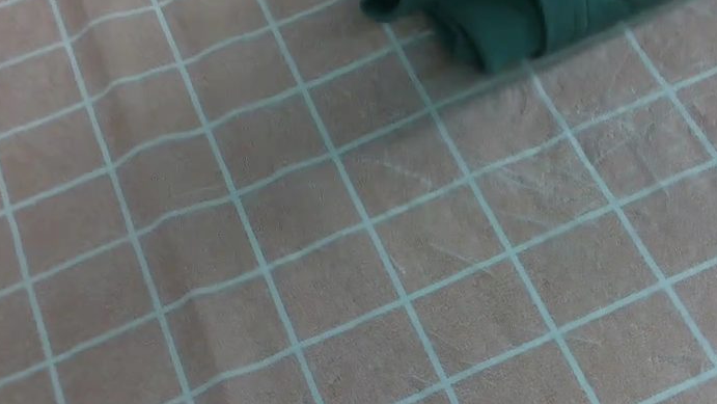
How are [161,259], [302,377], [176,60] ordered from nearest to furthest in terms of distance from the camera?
[302,377] → [161,259] → [176,60]

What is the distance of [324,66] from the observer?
436mm

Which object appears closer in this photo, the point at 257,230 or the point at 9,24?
the point at 257,230

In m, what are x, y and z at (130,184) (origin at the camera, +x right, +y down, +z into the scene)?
(-0.100, -0.007, 0.420)

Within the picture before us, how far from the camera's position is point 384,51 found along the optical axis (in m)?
0.435

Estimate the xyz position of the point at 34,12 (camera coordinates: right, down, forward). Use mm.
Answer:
(-158, -92, 479)

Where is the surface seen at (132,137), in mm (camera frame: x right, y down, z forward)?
(-102, -29, 432)

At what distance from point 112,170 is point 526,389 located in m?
0.207

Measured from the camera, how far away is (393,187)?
1.312 ft

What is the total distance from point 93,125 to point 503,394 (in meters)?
0.225

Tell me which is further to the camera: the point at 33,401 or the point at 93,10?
the point at 93,10

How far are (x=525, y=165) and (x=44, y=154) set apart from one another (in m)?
0.217

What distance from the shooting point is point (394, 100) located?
0.422m

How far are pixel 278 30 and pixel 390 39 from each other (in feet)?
0.179

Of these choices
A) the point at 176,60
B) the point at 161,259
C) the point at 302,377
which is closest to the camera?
the point at 302,377

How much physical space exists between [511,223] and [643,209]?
0.054 meters

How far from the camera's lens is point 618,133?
396mm

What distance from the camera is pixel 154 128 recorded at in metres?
0.433

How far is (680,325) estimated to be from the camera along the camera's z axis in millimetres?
351

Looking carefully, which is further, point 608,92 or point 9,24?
point 9,24

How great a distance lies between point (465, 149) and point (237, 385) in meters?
0.138

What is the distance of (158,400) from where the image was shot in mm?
368

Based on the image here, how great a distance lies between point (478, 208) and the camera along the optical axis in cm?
38.8
